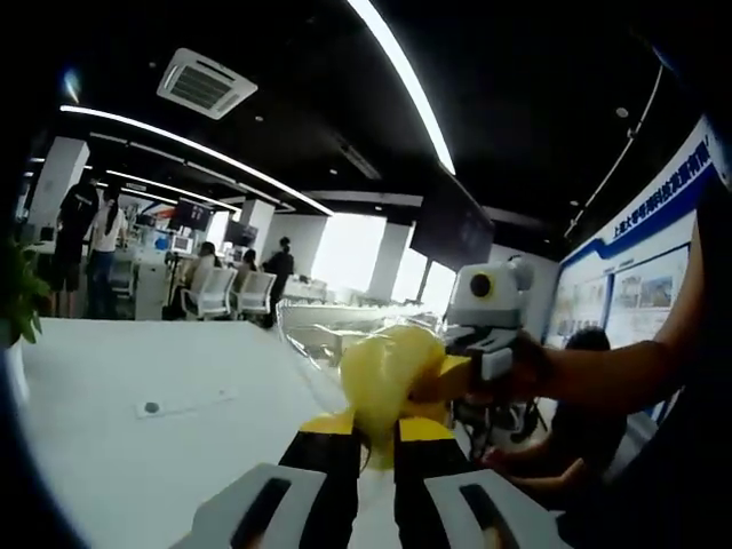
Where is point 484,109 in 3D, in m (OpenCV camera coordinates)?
(0.847, -1.470, 1.363)

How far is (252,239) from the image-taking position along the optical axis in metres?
2.94

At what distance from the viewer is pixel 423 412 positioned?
127mm

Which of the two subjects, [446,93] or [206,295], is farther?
[206,295]

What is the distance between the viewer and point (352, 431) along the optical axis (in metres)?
0.09

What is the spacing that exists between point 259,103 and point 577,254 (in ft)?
13.27

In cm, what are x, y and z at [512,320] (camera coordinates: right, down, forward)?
(14.1, 2.8, 22.5)

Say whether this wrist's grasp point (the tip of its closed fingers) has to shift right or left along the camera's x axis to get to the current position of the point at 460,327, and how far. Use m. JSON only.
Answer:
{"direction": "right", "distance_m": 0.093}

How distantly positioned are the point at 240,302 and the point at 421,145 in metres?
2.58

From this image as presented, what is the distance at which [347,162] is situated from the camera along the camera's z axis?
9.604 ft

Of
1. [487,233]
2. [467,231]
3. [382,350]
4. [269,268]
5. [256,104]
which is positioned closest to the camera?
[382,350]

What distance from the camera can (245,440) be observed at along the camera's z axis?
357mm

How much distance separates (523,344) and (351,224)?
433.2 cm

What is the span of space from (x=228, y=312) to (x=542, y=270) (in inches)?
155.91

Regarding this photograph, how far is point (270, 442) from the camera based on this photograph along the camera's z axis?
38.6 cm

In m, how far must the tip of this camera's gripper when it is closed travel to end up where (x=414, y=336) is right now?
0.04

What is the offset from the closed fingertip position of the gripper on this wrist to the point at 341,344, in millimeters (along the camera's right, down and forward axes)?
(-19, -21, 14)

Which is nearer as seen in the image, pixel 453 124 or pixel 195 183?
pixel 453 124

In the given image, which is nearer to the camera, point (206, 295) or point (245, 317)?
point (206, 295)

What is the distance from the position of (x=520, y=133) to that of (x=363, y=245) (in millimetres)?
3146

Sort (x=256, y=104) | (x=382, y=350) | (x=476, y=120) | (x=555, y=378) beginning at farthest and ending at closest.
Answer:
(x=256, y=104) > (x=476, y=120) > (x=555, y=378) > (x=382, y=350)

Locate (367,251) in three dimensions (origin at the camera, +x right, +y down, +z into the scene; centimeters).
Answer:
(-17.5, -74.0, 414.0)

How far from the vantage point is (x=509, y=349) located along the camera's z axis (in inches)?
7.36

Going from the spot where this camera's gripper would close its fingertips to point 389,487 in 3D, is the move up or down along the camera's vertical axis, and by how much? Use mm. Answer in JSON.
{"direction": "down", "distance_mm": 318}

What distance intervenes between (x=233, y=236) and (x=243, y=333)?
2490 mm

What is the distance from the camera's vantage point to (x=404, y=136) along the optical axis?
212.8cm

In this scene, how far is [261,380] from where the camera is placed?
1.993ft
